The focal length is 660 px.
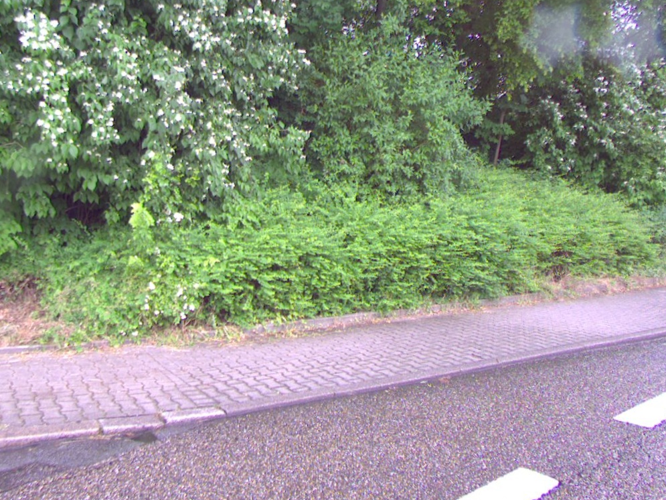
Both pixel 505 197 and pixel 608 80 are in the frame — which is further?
pixel 608 80

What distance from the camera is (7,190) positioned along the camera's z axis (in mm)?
6921

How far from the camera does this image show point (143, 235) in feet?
21.4

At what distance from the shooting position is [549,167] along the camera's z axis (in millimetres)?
13704

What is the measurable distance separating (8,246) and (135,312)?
58.8 inches

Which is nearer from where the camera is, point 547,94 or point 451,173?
point 451,173

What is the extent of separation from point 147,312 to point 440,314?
3.83 metres

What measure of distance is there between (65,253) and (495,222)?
227 inches

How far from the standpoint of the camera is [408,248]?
27.9 feet

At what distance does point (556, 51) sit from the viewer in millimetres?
12878

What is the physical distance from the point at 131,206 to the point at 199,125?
46.4 inches

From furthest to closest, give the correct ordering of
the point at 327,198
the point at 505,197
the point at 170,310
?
the point at 505,197, the point at 327,198, the point at 170,310

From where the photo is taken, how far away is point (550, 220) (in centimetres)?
1082

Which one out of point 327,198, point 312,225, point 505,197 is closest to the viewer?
point 312,225

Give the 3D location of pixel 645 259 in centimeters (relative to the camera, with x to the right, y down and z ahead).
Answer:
(546, 13, 1304)

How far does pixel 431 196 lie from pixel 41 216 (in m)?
5.25

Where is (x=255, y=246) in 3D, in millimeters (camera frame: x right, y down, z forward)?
(-852, -36, 7248)

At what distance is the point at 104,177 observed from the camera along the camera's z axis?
6.61 meters

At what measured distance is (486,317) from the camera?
8697 mm

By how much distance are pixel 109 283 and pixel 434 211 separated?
14.4ft

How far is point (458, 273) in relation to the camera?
9134mm

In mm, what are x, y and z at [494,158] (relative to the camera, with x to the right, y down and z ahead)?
(3251, -1823, 14337)

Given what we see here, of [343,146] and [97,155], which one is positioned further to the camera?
[343,146]
